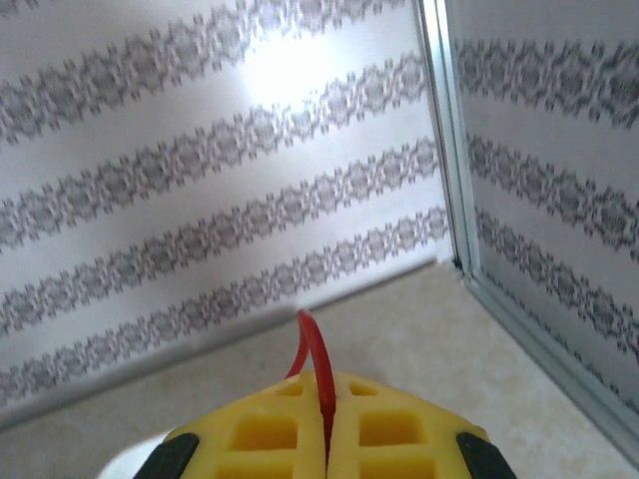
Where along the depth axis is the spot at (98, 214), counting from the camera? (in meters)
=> ~0.600 meters
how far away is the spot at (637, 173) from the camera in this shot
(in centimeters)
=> ~34.9 centimeters
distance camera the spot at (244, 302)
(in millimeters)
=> ~728 millimeters
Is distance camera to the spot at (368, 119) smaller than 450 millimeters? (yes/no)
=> No
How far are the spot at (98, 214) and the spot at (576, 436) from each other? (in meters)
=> ~0.697 meters
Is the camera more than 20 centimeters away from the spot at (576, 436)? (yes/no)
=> Yes
